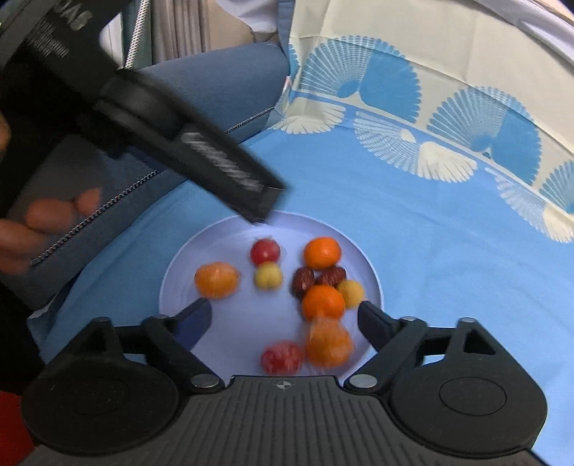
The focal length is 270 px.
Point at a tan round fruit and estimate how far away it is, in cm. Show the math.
Pixel: (268, 274)
Edges: (268, 261), (268, 290)
Span in the image = 290 − 261 = 29 px
True span ≈ 2.6 cm
Depth = focal length × true span ÷ span in the image = 270 × 2.6 ÷ 29 = 24.2 cm
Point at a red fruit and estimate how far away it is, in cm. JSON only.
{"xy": [283, 358], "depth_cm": 18.3}
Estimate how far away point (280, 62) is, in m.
0.48
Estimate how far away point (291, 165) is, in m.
0.41
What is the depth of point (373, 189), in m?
0.37
